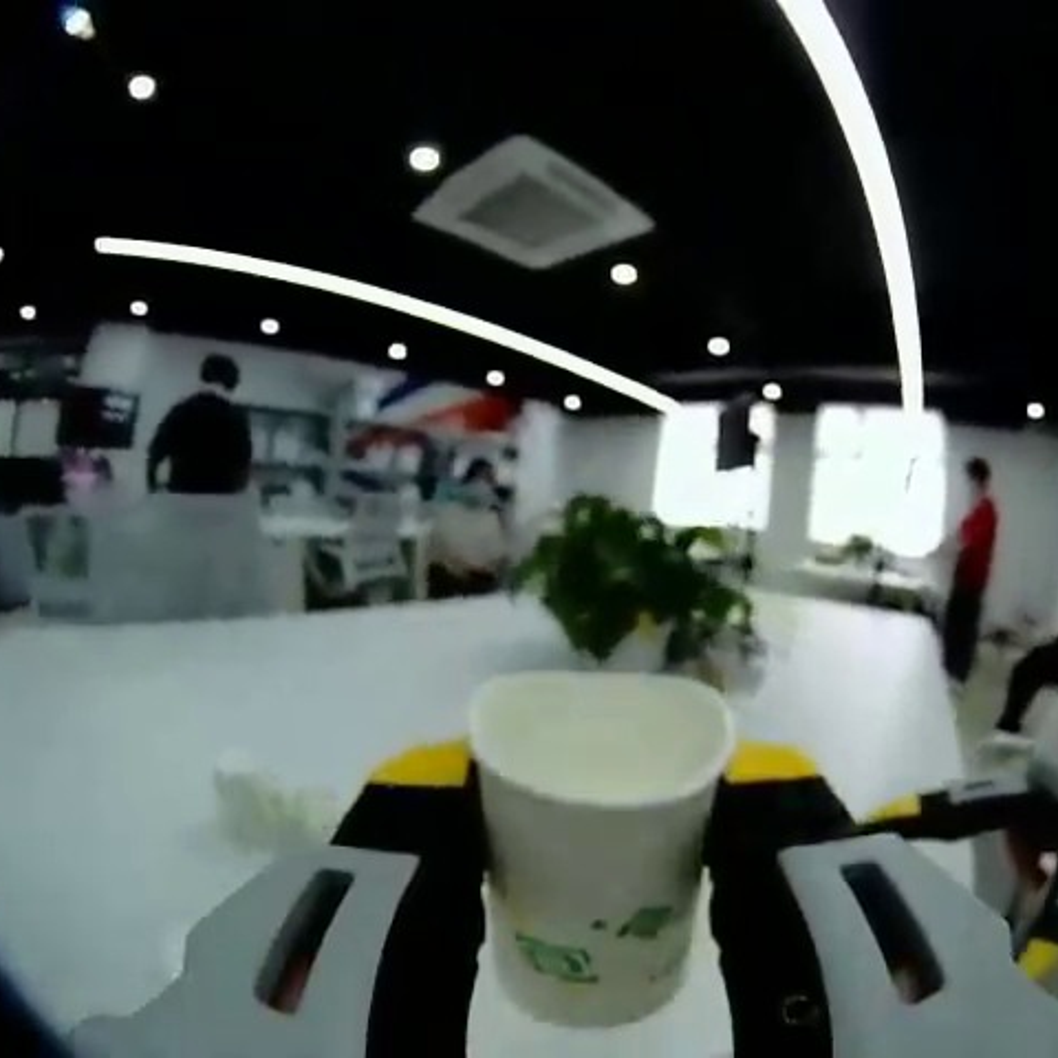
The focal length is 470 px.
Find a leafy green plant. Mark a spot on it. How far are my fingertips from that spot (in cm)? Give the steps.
Where the fingertips would meet: at (573, 723), depth: about 12.4 cm
Leafy green plant: at (613, 574), depth: about 65.7 cm
Forward = object depth - fingertip depth = 65.7 - 12.4 = 53.3 cm
Right of the fingertips: about 4.6 cm
Down from the fingertips: about -0.6 cm
Distance = sqrt(forward^2 + right^2 + down^2) = sqrt(53.3^2 + 4.6^2 + (-0.6)^2) = 53.5 cm
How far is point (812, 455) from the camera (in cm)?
513.2
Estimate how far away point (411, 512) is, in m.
2.947
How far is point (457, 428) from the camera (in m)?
5.878
